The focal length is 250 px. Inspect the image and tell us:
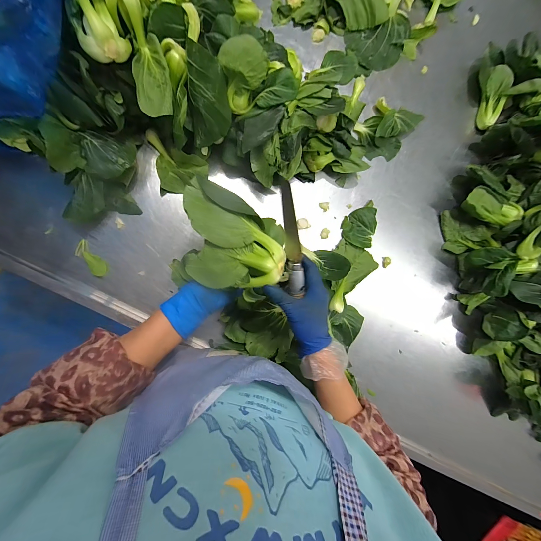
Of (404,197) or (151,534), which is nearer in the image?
(151,534)

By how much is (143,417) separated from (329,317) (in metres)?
0.355

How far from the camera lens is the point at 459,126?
0.560 metres

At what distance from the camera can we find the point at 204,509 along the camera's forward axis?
15.9 cm

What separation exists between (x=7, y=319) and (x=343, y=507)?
5.608ft

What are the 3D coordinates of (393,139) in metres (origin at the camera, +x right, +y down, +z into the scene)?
(0.256, -0.273, 0.519)

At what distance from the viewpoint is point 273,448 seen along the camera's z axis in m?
0.214

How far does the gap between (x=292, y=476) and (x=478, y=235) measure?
1.930ft

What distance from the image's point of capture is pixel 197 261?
0.335m

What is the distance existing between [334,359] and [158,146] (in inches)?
18.76

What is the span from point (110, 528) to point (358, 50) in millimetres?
756

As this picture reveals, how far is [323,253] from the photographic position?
19.71 inches

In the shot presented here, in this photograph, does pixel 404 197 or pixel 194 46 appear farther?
pixel 404 197

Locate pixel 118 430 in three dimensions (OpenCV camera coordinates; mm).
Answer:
(-129, 135, 204)

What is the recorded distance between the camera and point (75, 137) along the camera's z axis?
1.265 ft

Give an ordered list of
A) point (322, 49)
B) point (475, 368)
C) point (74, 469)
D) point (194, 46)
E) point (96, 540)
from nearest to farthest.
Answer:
1. point (96, 540)
2. point (74, 469)
3. point (194, 46)
4. point (322, 49)
5. point (475, 368)

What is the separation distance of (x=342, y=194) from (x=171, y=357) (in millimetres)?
447

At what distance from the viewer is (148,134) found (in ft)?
1.481

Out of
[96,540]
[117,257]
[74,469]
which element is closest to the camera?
[96,540]

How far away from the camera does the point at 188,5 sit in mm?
336

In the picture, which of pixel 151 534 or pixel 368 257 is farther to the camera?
pixel 368 257

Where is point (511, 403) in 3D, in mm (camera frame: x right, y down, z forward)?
(520, 288, 536)

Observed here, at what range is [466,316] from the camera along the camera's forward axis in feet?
1.793
